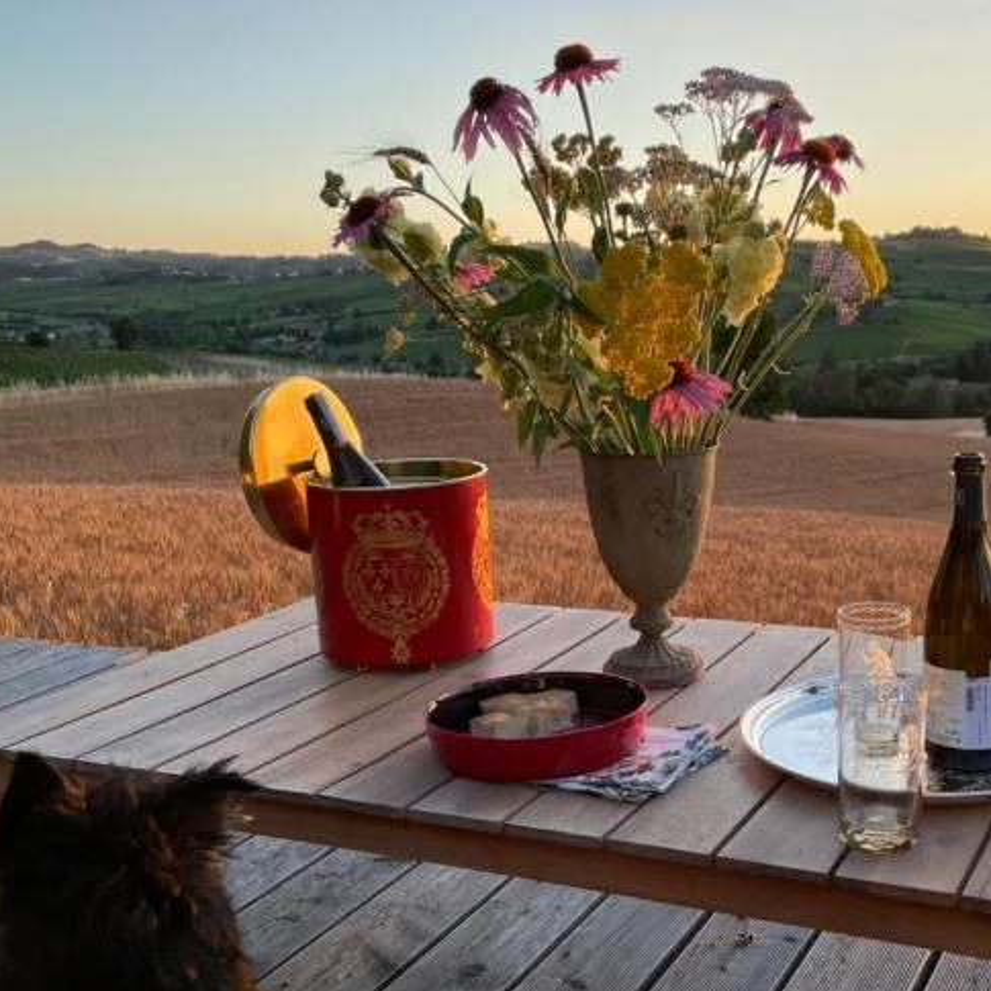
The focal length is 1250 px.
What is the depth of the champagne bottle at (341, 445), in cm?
248.6
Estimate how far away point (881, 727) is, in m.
1.667
